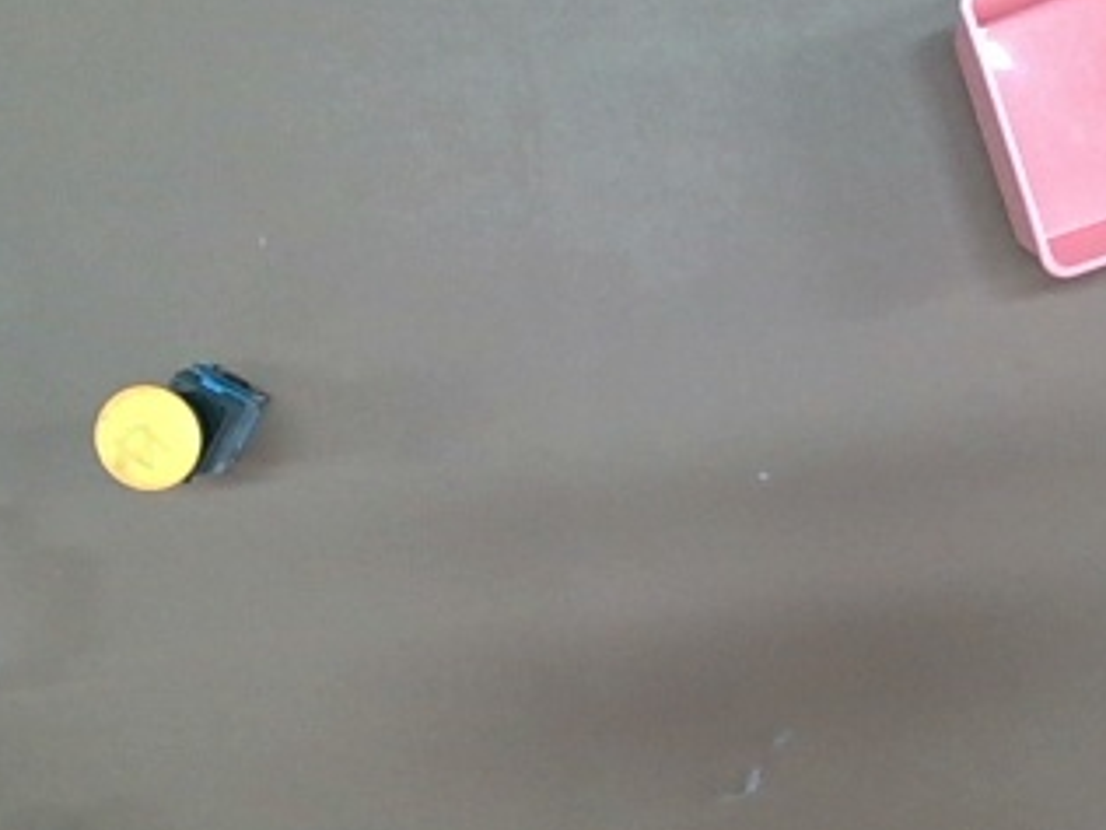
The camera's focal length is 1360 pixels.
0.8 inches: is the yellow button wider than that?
Yes
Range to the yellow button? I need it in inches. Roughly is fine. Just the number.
19
